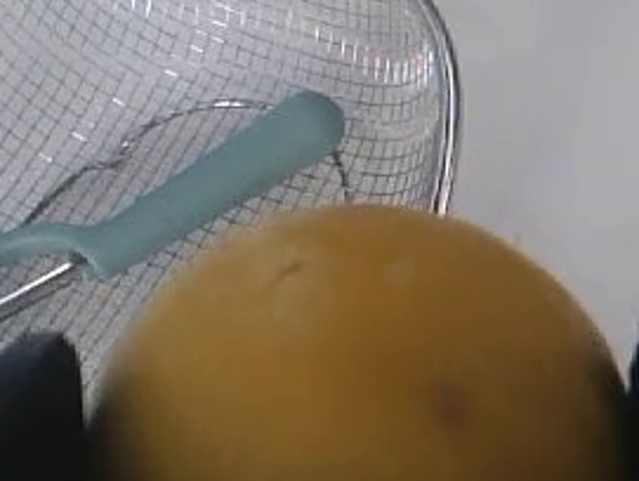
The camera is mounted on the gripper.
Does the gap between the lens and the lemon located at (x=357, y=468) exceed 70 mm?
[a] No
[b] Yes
b
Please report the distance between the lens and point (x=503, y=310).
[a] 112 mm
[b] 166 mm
a
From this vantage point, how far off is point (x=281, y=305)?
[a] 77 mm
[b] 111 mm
b
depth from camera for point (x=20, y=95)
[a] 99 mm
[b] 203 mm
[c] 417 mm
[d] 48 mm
c
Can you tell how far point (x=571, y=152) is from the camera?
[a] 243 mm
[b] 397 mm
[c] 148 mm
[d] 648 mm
b
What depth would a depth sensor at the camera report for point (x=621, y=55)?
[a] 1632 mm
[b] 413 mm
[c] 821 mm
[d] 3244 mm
b
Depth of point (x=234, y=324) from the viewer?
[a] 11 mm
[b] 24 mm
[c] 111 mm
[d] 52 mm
c
